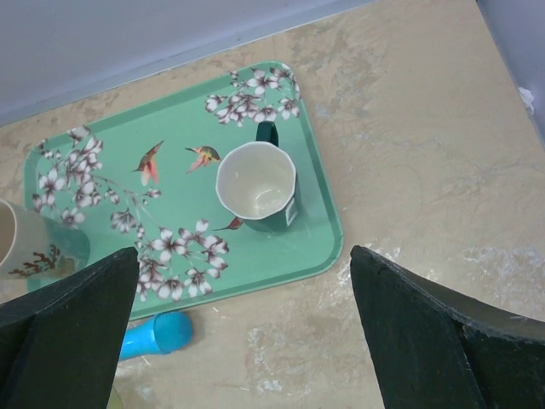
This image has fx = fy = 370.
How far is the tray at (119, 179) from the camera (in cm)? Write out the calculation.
Actual span: about 35.0 cm
Edges: (85, 232), (319, 158)
Span in the image = sqrt((319 - 85)^2 + (232 - 158)^2) = 245 px
Distance from the camera = focal length * actual span / span in the image = 370 * 35.0 / 245 = 52.9 cm
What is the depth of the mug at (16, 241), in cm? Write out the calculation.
Actual span: about 8.5 cm
Edges: (16, 204), (16, 278)
Span in the image = 278 - 204 = 74 px
Distance from the camera = focal length * actual span / span in the image = 370 * 8.5 / 74 = 42.5 cm
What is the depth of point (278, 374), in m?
0.433
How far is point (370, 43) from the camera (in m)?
0.508
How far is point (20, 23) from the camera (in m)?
0.494
